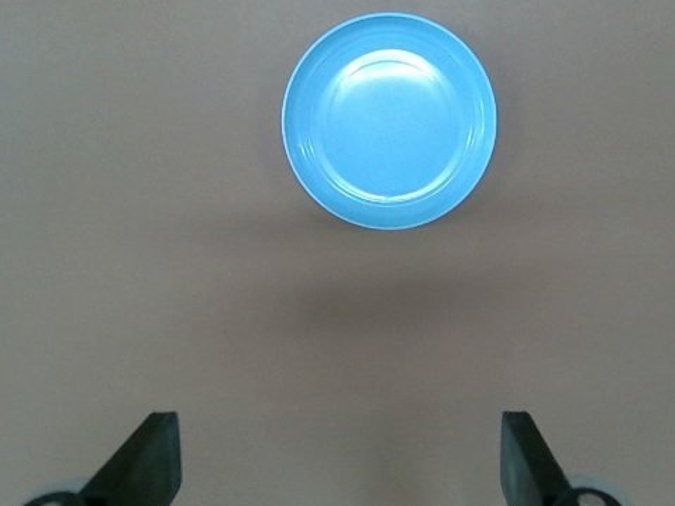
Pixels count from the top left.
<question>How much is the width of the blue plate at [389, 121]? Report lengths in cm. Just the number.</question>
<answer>19.8</answer>
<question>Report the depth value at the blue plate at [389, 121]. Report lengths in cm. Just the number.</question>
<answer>52.0</answer>
